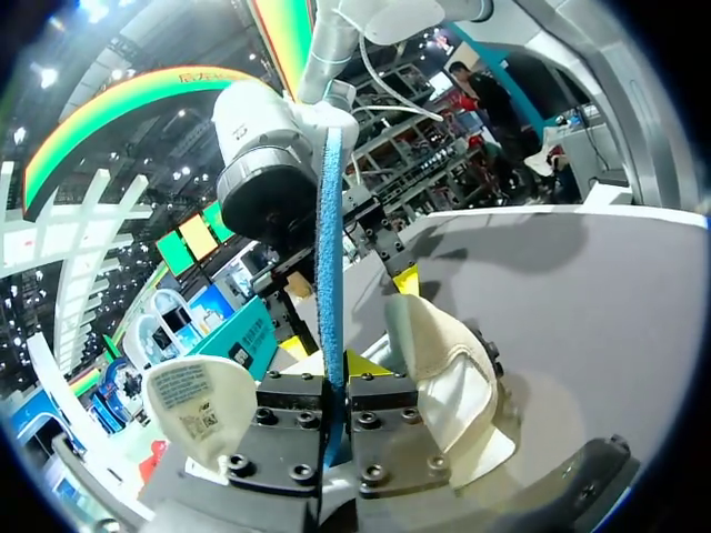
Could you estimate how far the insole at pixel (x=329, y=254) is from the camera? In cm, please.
The camera is 8.5 centimeters from the insole at pixel (x=329, y=254).
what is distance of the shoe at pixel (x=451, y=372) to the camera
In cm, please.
8.5 centimeters from the camera.
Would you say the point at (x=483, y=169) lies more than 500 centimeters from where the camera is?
no
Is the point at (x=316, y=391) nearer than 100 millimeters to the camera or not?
yes
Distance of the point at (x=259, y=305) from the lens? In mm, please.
That's 639 millimeters.
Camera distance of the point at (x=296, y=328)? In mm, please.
Around 185 millimeters.
